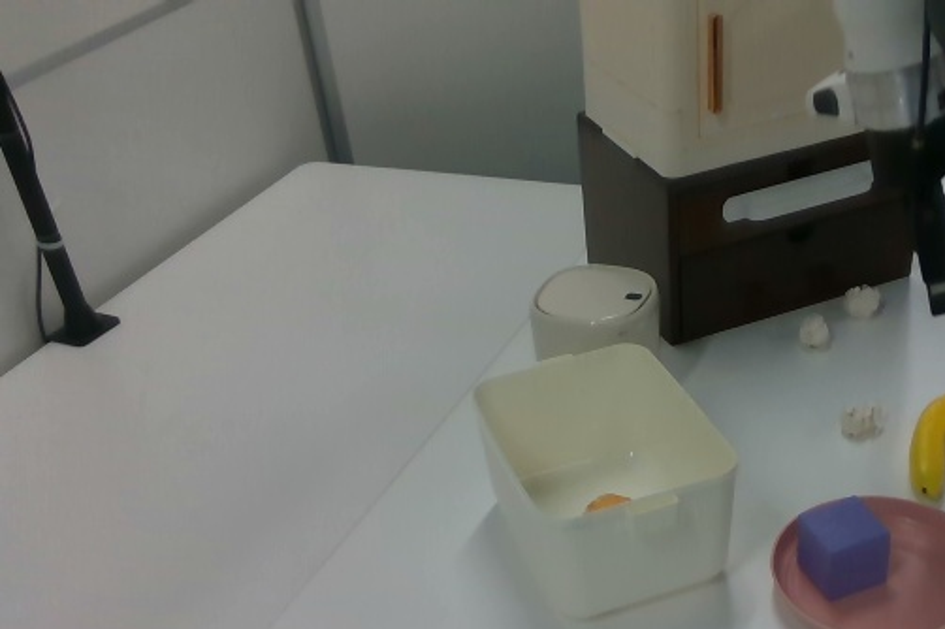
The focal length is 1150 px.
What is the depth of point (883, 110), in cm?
91.0
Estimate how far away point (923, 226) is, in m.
0.94
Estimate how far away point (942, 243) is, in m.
0.94
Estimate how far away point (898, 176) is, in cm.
94.6
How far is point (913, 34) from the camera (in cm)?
87.3
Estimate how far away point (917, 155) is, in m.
0.93
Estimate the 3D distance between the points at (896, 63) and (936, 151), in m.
0.08
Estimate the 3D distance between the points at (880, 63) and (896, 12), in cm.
4.0
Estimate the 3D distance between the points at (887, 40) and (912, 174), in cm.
11.3
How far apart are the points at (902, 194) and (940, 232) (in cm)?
8.2
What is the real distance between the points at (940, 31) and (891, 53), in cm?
8.6
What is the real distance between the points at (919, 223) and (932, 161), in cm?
5.2
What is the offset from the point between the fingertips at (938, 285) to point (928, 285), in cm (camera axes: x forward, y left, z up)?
-5.2, 2.3, -0.8
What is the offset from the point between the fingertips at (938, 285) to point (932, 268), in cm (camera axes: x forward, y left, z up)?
-8.1, 2.8, 0.2
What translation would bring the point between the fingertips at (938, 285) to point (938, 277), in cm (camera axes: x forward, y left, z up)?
-8.4, 2.5, -0.6
